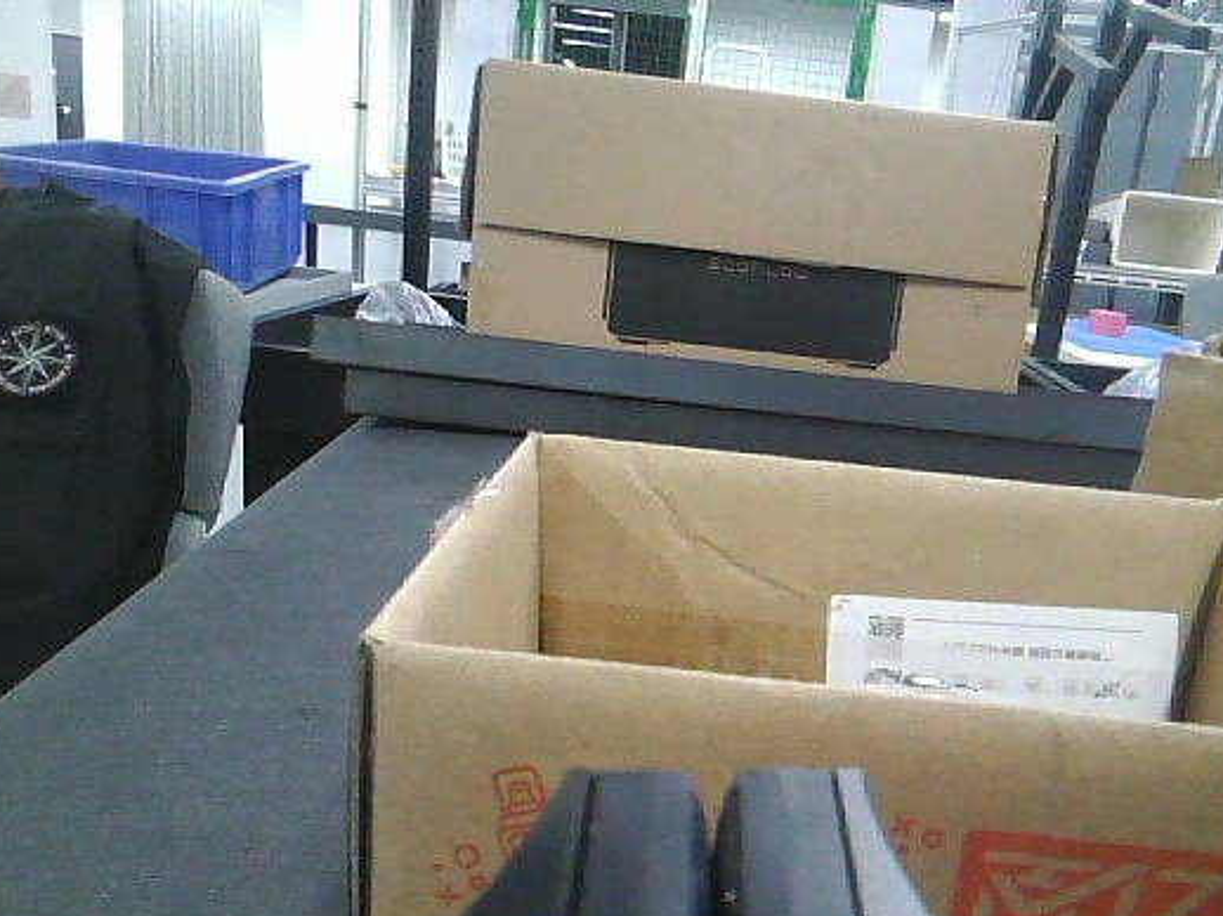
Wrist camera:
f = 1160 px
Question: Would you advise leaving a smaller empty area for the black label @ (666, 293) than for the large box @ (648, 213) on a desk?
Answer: Yes.

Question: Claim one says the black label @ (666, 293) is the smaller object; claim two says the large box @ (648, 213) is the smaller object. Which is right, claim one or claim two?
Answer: Claim one.

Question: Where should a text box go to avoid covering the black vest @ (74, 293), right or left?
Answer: Right.

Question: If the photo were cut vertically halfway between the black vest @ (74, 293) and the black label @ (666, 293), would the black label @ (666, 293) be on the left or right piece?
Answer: Right.

